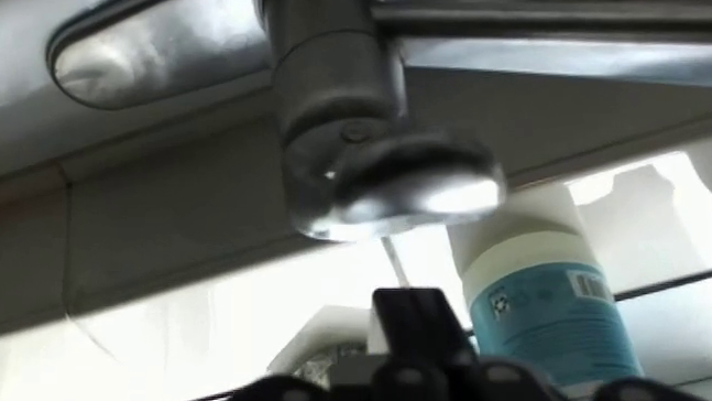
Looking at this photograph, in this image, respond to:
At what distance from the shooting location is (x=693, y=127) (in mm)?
340

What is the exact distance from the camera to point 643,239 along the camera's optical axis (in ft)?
1.264

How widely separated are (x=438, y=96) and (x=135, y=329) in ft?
0.594

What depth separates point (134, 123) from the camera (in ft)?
1.288

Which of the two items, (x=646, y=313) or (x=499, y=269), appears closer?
(x=499, y=269)

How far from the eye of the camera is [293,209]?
28.1cm

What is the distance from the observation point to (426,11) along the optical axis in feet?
0.968

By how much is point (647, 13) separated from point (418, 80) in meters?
0.143

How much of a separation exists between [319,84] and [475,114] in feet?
0.351

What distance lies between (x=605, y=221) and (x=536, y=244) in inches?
1.31

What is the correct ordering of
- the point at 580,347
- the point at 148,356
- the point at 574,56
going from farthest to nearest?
the point at 148,356 > the point at 580,347 > the point at 574,56

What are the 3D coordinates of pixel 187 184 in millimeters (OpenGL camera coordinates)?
(-83, 8, -392)

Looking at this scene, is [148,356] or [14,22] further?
[148,356]

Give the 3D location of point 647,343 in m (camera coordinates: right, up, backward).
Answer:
(0.159, -0.080, -0.465)

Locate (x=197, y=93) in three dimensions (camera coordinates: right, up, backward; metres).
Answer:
(-0.076, 0.051, -0.382)

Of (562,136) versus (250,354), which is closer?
(562,136)

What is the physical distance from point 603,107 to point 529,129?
0.030 metres

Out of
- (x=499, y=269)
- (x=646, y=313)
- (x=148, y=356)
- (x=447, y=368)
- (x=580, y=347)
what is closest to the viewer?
(x=447, y=368)

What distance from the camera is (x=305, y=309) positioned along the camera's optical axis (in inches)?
15.45

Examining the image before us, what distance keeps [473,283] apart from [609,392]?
24.8 cm

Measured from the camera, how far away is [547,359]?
331 millimetres

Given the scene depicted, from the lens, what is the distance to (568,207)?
1.176 ft

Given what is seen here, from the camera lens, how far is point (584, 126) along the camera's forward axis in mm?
350
